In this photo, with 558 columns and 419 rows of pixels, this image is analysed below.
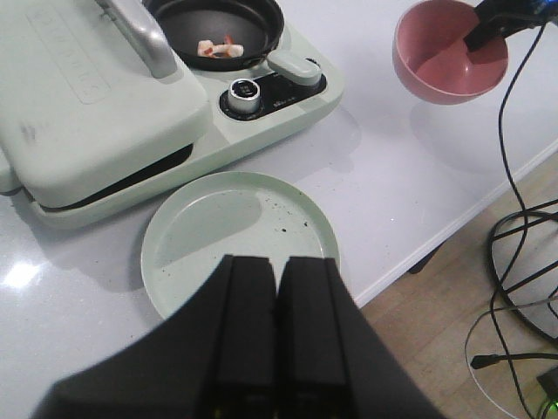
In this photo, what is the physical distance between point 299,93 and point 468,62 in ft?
0.713

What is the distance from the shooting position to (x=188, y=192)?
0.430 m

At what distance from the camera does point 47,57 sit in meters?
0.379

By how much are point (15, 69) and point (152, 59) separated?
12.0 cm

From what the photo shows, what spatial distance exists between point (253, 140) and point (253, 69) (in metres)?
0.099

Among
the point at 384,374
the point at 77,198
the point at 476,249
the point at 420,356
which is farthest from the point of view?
the point at 476,249

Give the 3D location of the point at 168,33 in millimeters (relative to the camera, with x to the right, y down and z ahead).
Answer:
(-131, -185, 509)

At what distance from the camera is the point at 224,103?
1.464 feet

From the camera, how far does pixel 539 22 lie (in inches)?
17.40

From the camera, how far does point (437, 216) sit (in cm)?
48.0

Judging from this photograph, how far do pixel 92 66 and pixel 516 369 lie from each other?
1299mm

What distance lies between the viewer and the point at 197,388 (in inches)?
2.52

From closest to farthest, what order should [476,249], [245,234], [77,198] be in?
[77,198] < [245,234] < [476,249]

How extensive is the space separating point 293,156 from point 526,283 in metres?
1.133

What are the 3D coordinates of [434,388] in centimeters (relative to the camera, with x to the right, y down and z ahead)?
(40.2, 51.4, 112.0)

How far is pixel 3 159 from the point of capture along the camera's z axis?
1.102 feet

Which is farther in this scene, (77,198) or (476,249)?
(476,249)

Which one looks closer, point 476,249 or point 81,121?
point 81,121

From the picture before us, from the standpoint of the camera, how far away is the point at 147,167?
386 millimetres

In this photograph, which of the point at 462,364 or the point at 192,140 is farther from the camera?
the point at 462,364

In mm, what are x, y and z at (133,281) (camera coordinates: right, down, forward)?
(-133, 83, 390)

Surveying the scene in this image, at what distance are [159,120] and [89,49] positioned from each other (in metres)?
0.103

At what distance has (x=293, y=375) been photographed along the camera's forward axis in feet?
0.232
